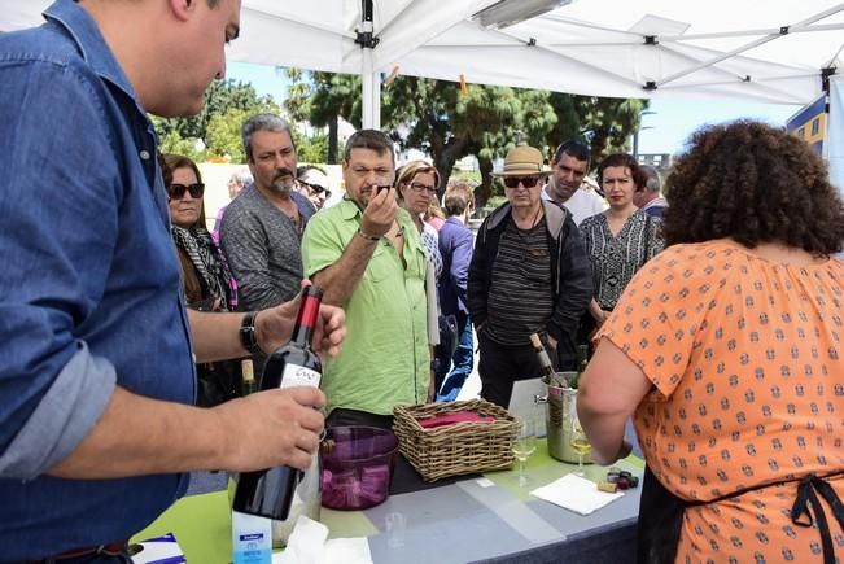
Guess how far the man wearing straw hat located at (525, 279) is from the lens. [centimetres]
320.0 centimetres
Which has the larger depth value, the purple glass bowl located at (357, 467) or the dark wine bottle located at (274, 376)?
The purple glass bowl
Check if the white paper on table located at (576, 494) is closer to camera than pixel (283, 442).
No
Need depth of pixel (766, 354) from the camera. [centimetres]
151.0 centimetres
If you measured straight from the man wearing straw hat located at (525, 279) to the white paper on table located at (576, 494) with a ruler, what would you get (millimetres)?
1444 millimetres
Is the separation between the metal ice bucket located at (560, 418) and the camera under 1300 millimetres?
No
